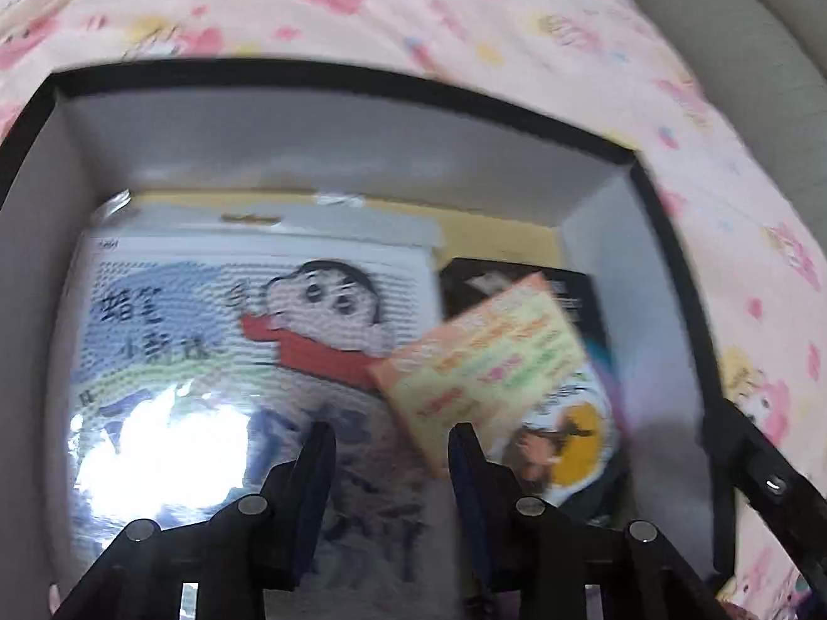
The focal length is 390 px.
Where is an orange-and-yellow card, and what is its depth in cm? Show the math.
Position in the image: (492, 359)
Opposite edges: (454, 318), (517, 429)
Apparent size = sqrt((517 - 454)^2 + (429 - 318)^2) = 128 px
Physical size ≈ 5.6 cm
Depth = focal length * physical size / apparent size = 390 * 5.6 / 128 = 17.1 cm
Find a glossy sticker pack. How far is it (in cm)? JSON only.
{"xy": [574, 435], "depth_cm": 16.6}
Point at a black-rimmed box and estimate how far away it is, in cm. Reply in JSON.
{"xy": [329, 74], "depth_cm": 12.0}
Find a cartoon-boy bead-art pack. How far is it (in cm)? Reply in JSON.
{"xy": [241, 366], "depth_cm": 13.5}
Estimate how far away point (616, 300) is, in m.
0.193
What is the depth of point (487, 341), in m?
0.167
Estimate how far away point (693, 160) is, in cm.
25.4
